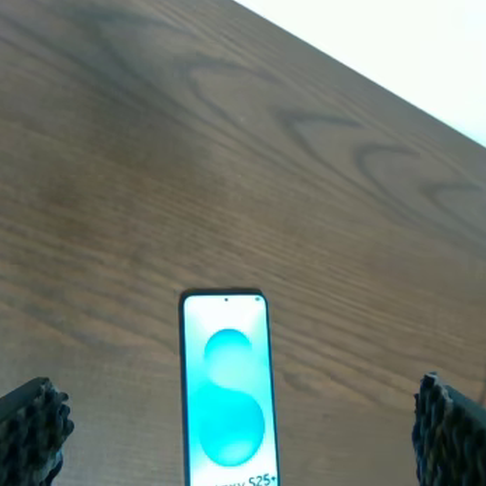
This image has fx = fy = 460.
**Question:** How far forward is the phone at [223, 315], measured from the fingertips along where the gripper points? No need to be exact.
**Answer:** About 23 centimetres along the axis.

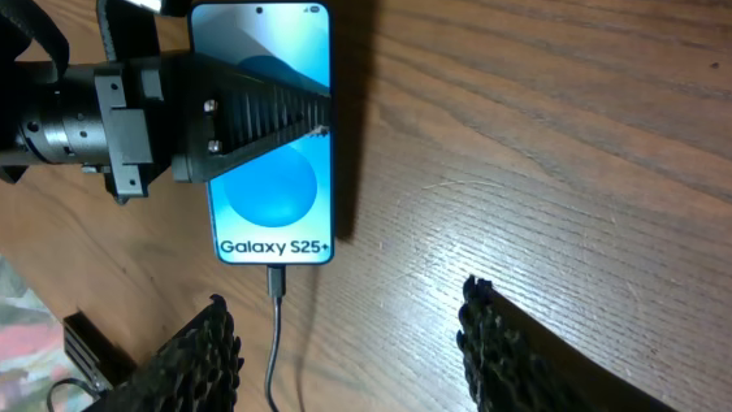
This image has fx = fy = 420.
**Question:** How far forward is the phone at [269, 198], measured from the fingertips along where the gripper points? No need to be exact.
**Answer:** About 15 centimetres along the axis.

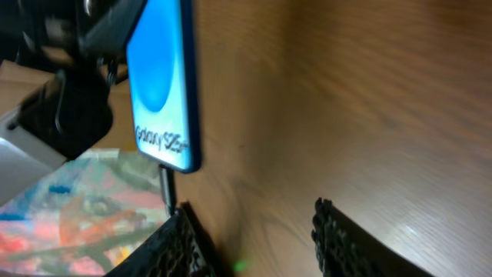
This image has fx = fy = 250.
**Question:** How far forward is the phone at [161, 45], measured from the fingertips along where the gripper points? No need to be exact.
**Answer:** About 4 centimetres along the axis.

